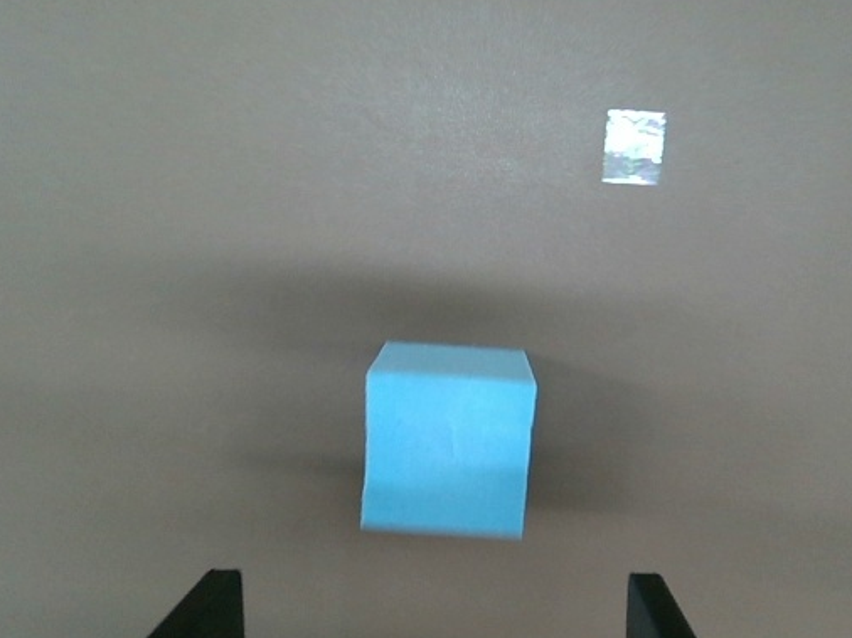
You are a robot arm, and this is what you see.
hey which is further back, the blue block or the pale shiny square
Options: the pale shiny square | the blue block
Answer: the pale shiny square
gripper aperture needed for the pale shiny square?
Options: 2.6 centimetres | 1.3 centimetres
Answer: 2.6 centimetres
